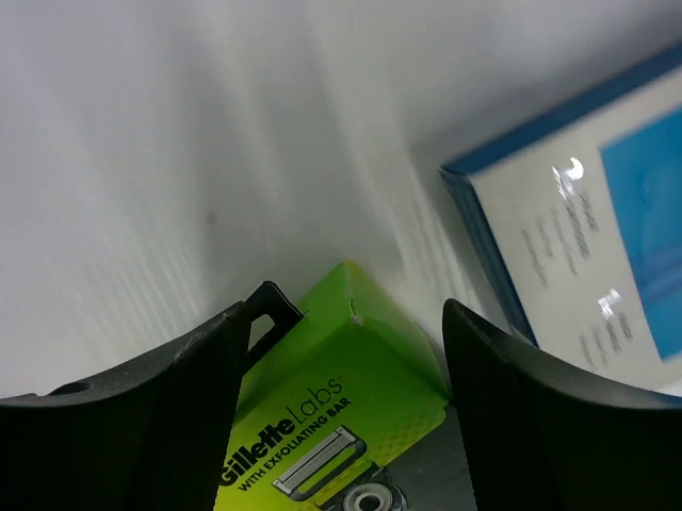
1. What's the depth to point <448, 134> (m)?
The camera is 0.156 metres from point <448, 134>.
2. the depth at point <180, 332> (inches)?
Approximately 6.8 inches.
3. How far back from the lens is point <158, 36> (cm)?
About 13.8 centimetres.
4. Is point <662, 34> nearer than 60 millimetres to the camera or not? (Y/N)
N
